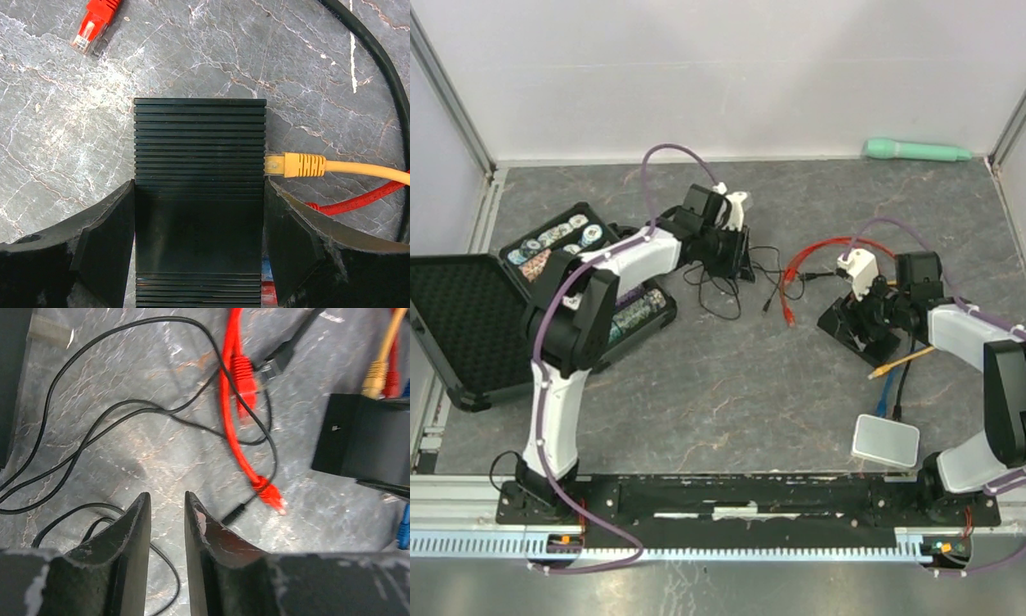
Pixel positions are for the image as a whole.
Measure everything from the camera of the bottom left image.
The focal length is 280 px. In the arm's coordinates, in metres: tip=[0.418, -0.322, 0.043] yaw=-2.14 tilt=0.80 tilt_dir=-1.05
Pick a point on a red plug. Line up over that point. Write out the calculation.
Red plug: at (269, 494)
Where the gripper would land: (147, 485)
Offset right in the picture ≈ 0.099 m
Offset up in the picture ≈ -0.019 m
Picture right, in the arm's axes = (cos(yaw), sin(yaw)) = (cos(-2.14), sin(-2.14)) = (-0.539, -0.842)
Picture up, in the arm's axes = (-sin(yaw), cos(yaw)) = (0.842, -0.539)
Move = offset right × picture right + offset up × picture up = 0.099 × (-0.539, -0.842) + (-0.019) × (0.842, -0.539) = (-0.069, -0.073) m
New position = tip + move = (0.418, -0.322) + (-0.069, -0.073) = (0.349, -0.395) m
Distance to move = √((-0.069)² + (-0.073)²) = 0.100 m
Lined up to begin with (within 0.02 m)? 0.100 ≥ 0.02, so no
